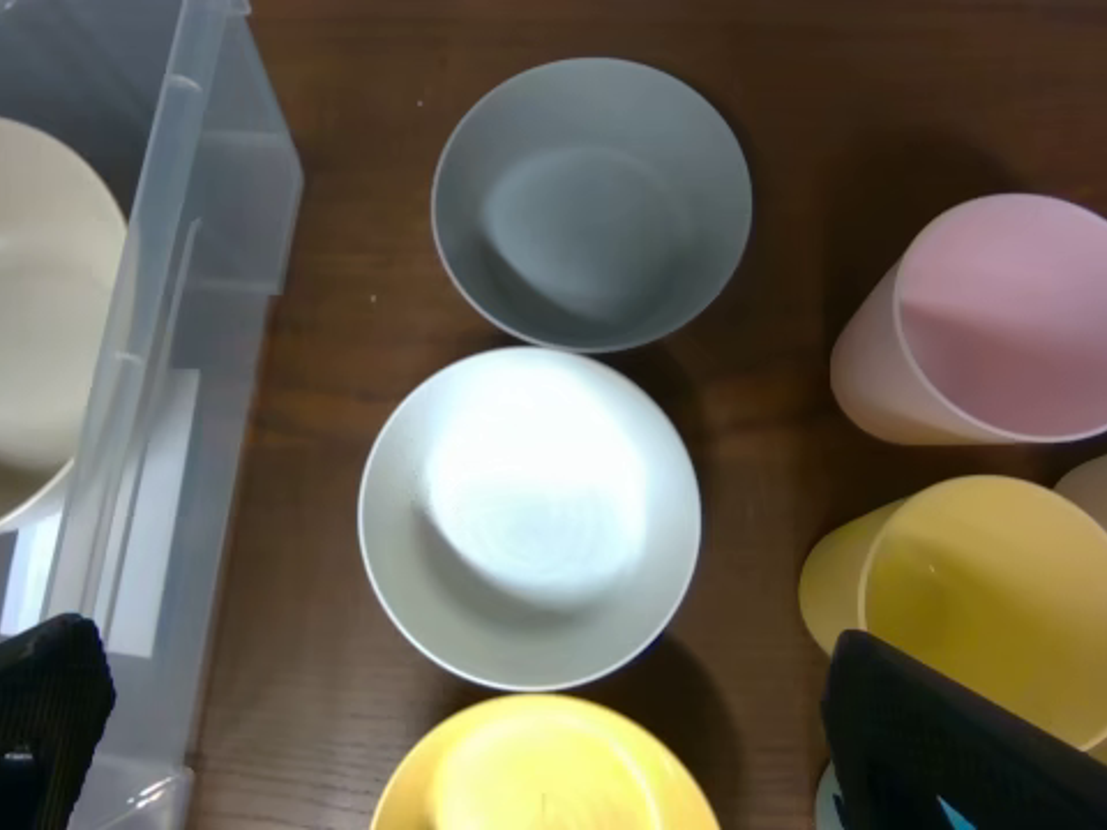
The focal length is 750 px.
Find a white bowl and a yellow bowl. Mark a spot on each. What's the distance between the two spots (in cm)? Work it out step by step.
White bowl: at (531, 503), depth ≈ 30.4 cm
Yellow bowl: at (536, 761), depth ≈ 28.7 cm
Offset in the image plane ≈ 9.7 cm
Depth offset = 30.4 − 28.7 = 1.7 cm
Total distance = √(offset in the image plane² + depth offset²) = √(9.7² + 1.7²) = 9.8 cm
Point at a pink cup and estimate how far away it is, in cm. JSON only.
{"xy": [1006, 342], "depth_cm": 27.3}
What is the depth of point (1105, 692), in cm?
20.3
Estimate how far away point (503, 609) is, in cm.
29.6
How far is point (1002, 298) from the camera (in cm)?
26.7
